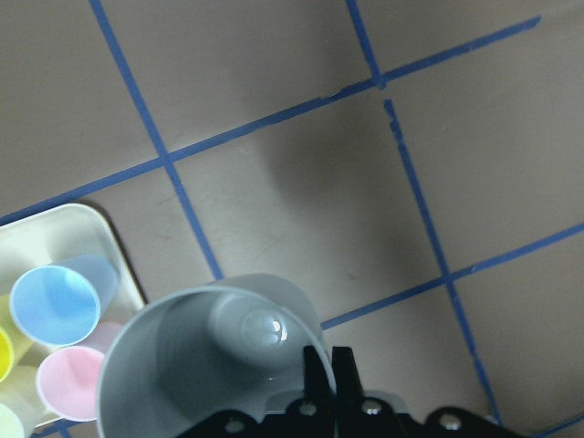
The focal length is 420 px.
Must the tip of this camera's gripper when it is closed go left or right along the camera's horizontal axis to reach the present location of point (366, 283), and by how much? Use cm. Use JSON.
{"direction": "right", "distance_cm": 6.9}

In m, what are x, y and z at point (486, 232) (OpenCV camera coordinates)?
(0.217, 0.013, 0.478)

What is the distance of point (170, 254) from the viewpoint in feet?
1.499

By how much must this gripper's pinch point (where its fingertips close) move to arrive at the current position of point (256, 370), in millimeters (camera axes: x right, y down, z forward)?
(-32, 21, 62)

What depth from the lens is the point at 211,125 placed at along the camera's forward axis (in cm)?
43.7

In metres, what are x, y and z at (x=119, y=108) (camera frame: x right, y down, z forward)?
(-0.177, -0.114, 0.428)

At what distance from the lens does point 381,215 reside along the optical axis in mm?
466

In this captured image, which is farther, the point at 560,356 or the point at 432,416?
the point at 560,356

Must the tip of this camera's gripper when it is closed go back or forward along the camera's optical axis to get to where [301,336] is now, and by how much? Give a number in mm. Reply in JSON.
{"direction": "forward", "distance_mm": 54}

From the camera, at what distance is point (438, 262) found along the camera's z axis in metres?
0.480

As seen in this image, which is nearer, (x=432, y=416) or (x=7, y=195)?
(x=432, y=416)

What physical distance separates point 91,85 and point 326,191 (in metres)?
0.261

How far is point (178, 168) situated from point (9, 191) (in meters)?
0.173

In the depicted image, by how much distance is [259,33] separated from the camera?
1.396ft

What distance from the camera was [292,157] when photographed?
1.472 feet

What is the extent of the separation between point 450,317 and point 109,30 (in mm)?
476

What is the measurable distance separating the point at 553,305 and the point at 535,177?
156mm

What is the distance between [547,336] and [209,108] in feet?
1.544

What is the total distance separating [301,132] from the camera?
0.445m

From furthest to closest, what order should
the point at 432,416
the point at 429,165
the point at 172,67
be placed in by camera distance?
the point at 429,165
the point at 172,67
the point at 432,416

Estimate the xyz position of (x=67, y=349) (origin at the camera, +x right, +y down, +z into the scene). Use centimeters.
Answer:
(-20.3, 11.6, 37.8)

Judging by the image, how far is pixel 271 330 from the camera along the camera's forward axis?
0.219 meters

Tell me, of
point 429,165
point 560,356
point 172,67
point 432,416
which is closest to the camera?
point 432,416

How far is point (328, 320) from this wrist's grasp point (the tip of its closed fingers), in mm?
329

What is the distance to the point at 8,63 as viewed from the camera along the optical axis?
0.413 m

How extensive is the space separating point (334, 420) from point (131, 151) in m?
0.390

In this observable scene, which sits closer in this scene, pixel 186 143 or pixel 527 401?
pixel 186 143
